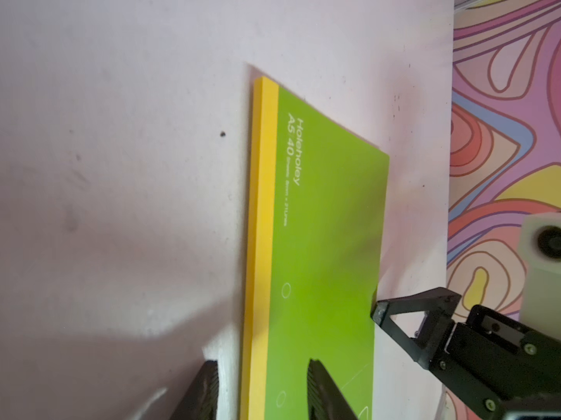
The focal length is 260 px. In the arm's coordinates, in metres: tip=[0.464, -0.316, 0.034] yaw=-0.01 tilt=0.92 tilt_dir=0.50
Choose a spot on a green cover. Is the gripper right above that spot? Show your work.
Green cover: pixel (325, 242)
Where the gripper would land: (233, 360)
Error right in the image ≈ 0.065 m
Error up in the image ≈ 0.040 m
Image right, in the arm's axes = (cos(yaw), sin(yaw)) = (cos(-0.01), sin(-0.01)) = (1.000, -0.010)
Image up, in the arm's axes = (-sin(yaw), cos(yaw)) = (0.010, 1.000)
Move = error right × image right + error up × image up = 0.065 × (1.000, -0.010) + 0.040 × (0.010, 1.000) = (0.065, 0.039) m
Target = tip + move = (0.464, -0.316) + (0.065, 0.039) = (0.529, -0.277) m
Distance to move = √(0.065² + 0.039²) = 0.076 m
Lined up (within 0.02 m)? 0.076 ≥ 0.02, so no
